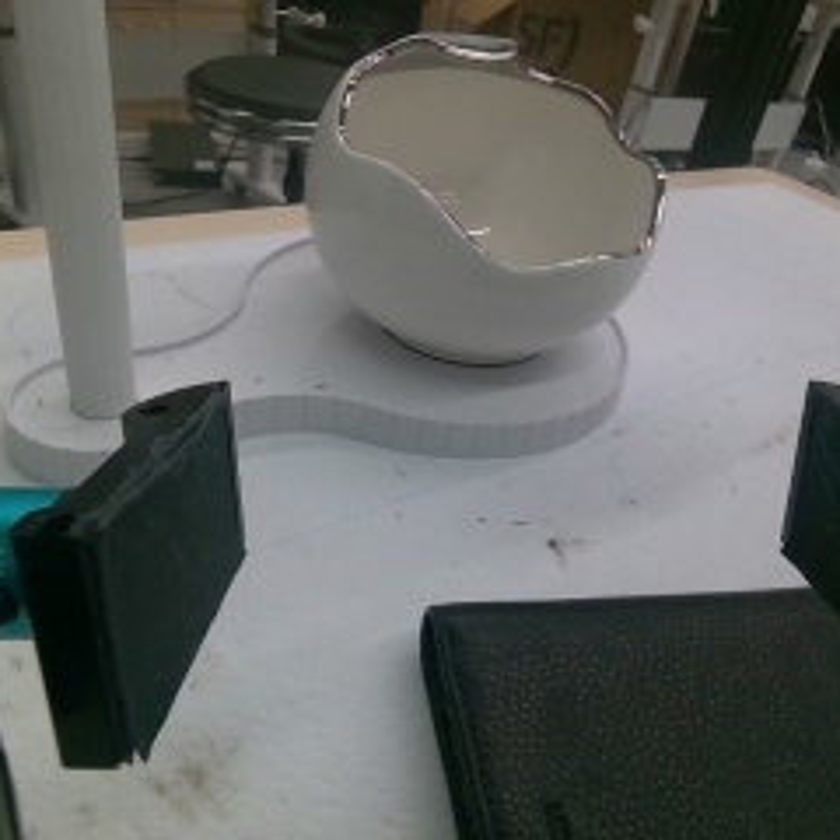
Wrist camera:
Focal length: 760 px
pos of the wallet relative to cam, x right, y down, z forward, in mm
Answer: [55, 71, 181]
